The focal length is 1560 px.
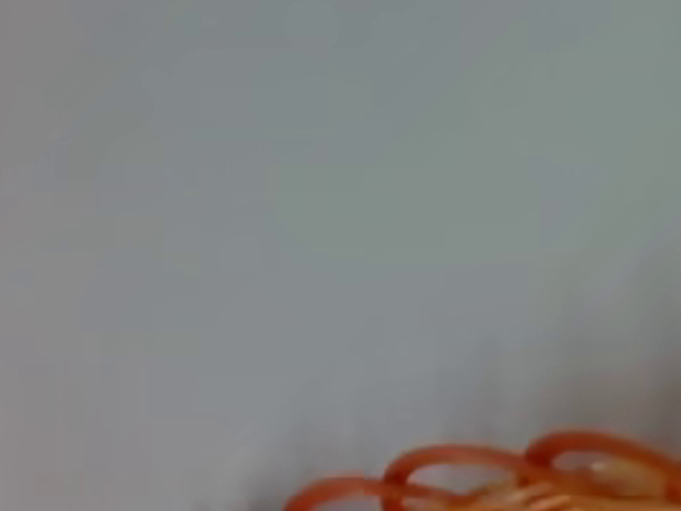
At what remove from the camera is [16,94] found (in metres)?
0.499

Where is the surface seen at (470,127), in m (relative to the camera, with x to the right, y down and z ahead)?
(0.026, -0.026, 0.316)

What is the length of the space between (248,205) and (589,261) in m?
0.121

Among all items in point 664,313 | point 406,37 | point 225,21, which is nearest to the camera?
point 664,313

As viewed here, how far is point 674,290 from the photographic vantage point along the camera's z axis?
266 mm

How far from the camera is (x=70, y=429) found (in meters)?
0.452

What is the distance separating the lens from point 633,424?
0.273m

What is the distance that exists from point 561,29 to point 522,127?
0.069 ft

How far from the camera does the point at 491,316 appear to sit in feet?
1.006

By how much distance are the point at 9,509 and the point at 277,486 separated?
142 millimetres

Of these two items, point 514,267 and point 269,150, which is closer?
point 514,267

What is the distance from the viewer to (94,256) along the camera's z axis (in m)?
0.448

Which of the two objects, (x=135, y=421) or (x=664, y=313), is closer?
(x=664, y=313)

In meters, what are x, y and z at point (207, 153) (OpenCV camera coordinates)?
(-0.033, -0.026, 0.401)

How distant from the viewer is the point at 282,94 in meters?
0.375

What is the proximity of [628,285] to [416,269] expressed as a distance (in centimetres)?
6.3

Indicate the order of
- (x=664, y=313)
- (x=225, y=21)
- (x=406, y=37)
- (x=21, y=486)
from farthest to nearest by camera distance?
(x=21, y=486), (x=225, y=21), (x=406, y=37), (x=664, y=313)

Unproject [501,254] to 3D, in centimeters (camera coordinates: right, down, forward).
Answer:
(3.1, 0.0, 30.5)

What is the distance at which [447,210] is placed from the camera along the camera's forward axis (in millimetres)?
320

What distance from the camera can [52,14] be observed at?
1.580 feet

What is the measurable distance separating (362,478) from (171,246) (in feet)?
0.357

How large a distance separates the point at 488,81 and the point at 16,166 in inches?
8.77

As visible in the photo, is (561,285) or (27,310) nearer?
(561,285)
